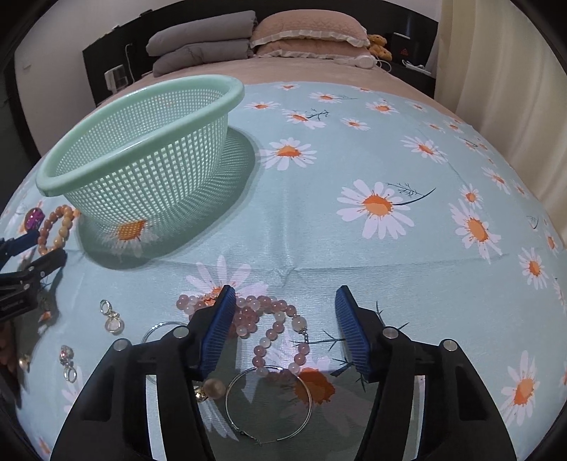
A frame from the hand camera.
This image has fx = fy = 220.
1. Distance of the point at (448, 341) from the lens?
approximately 2.4 inches
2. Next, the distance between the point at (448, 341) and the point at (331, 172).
approximately 6.3 inches
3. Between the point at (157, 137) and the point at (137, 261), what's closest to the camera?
the point at (157, 137)
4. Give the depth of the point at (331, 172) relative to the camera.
approximately 7.2 inches
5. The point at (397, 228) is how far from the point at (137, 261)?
approximately 7.5 inches
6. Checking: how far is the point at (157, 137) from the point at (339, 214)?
approximately 5.0 inches
